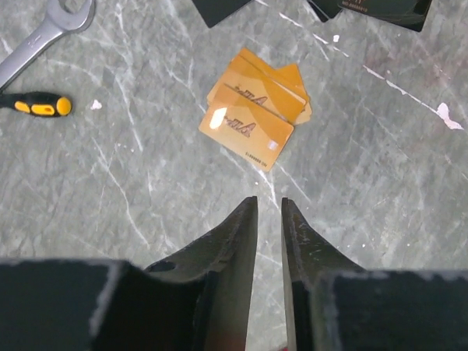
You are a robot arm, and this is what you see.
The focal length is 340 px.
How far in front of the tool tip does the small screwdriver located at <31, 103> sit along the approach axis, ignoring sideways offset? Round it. 0.18 metres.
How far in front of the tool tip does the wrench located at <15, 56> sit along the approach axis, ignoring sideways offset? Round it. 0.23 metres.
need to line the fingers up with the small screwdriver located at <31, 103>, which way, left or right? Left.
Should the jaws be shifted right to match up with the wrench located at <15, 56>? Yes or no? No.
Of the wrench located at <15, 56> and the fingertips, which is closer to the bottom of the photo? The fingertips.
